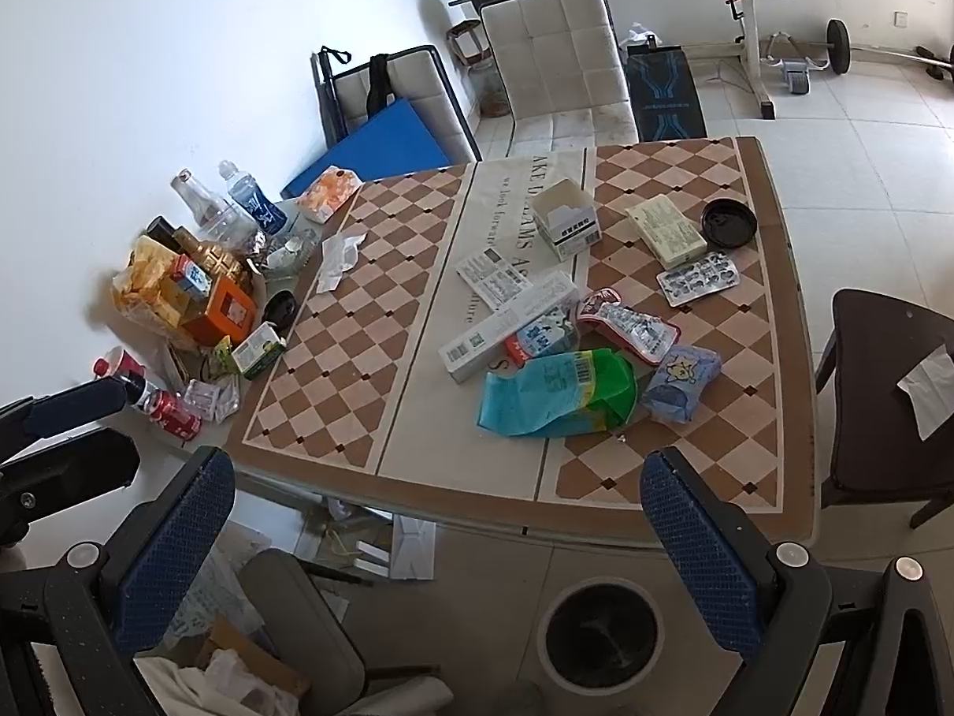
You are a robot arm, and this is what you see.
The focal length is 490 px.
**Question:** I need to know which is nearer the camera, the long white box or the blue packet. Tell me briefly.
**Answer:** Looks like the blue packet.

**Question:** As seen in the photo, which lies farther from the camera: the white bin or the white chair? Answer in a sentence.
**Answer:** The white chair sits farther back.

